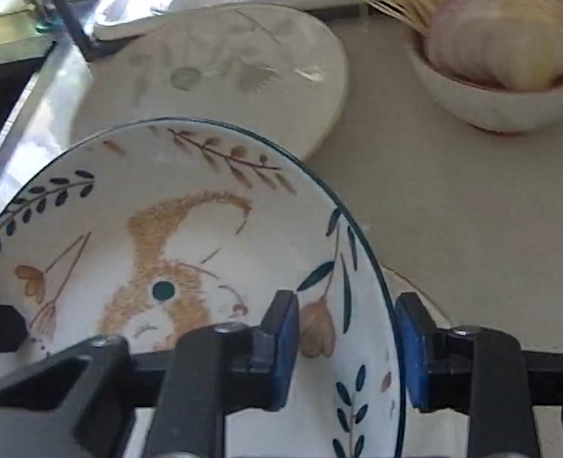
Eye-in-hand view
Seen from the camera, the onion bowl at column 510, row 71 lies at a depth of 10in.
Measured from the camera, the closer of the point at column 83, row 423 and the point at column 1, row 309 is the point at column 83, row 423.
Looking through the camera, the point at column 513, row 218 is about 11in away.
The point at column 404, row 65 is more remote from the camera than the point at column 237, row 132 by 8in.
